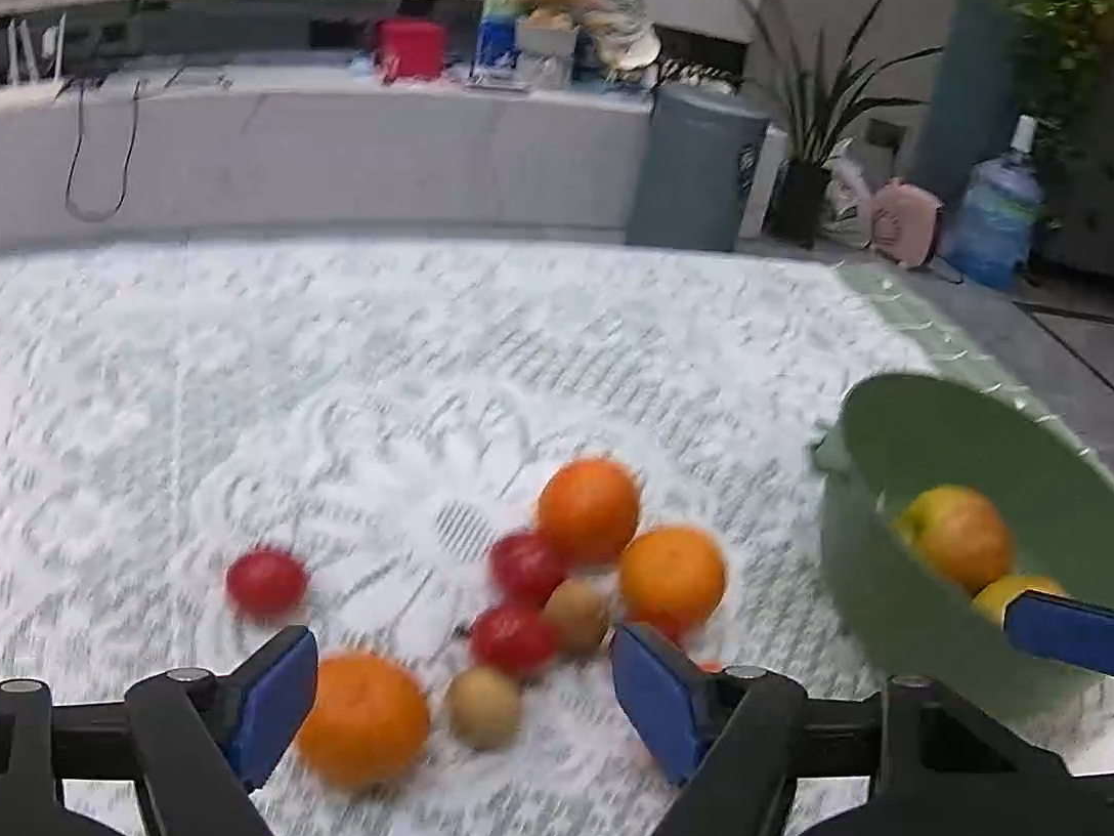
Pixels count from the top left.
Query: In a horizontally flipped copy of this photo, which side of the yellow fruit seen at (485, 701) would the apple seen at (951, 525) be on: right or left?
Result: left
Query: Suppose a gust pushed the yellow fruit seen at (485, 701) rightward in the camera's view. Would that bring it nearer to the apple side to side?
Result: yes
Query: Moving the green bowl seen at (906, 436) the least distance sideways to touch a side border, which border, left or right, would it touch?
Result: right
